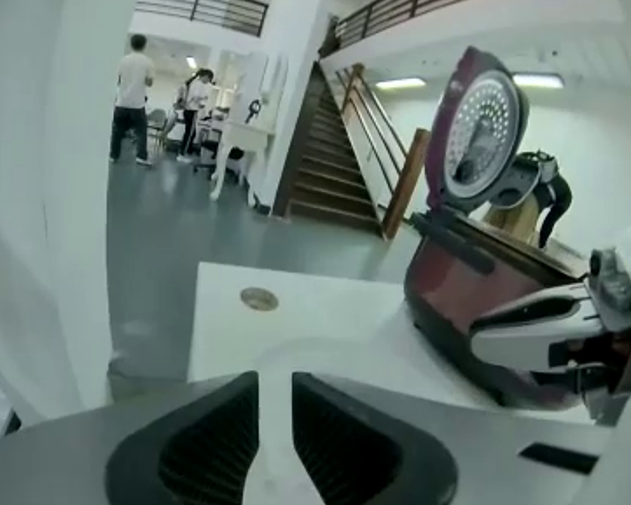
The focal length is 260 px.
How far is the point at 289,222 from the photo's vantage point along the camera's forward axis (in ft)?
8.207

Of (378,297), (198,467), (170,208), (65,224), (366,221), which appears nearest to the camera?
(198,467)

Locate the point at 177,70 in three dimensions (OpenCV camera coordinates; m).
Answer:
(-2.538, -3.542, 3.996)

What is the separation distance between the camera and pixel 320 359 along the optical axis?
1.042ft

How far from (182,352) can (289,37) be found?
301.5cm

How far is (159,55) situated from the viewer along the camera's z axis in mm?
3727

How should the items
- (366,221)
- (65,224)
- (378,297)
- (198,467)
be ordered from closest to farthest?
(198,467) < (65,224) < (378,297) < (366,221)

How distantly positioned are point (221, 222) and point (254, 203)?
1.809 ft

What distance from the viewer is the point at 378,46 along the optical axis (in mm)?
3411

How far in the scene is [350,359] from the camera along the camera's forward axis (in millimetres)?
334

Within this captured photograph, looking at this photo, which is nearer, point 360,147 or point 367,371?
point 367,371

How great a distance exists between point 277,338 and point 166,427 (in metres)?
0.271

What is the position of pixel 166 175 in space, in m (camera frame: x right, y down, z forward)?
(-1.728, -0.920, 2.715)

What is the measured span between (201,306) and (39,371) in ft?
1.327

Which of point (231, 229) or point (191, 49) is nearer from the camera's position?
point (231, 229)

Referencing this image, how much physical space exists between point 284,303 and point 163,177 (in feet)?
9.717

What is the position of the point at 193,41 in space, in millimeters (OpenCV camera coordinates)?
(-2198, -4104, 3860)

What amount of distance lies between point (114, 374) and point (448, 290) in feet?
3.300

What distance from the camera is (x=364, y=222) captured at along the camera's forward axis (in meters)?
3.075

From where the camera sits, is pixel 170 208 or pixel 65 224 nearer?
pixel 65 224

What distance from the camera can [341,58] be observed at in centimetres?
427.3

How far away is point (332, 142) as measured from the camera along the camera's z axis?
367.3 centimetres

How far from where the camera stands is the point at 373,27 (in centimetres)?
364.3
